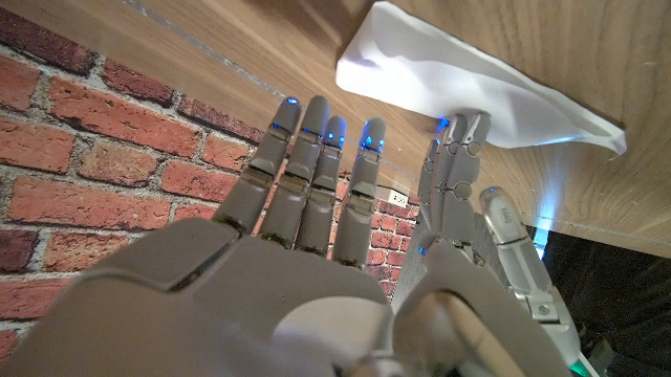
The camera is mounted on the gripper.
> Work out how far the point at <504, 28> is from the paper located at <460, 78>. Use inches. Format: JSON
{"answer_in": 1.5}
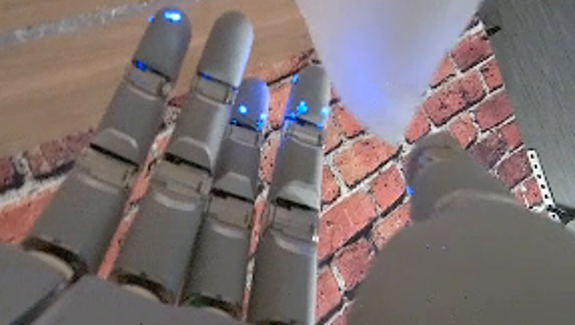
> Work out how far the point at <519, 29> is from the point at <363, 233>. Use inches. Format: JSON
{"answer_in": 64.0}
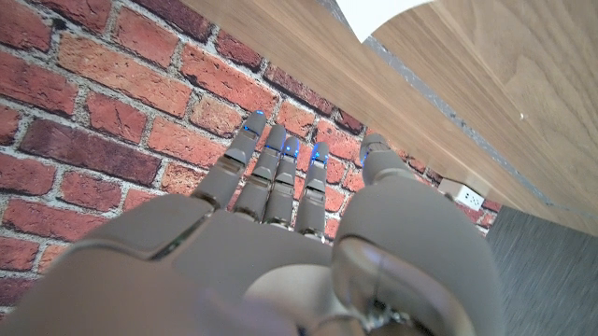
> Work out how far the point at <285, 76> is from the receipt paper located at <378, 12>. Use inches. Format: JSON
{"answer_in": 12.1}
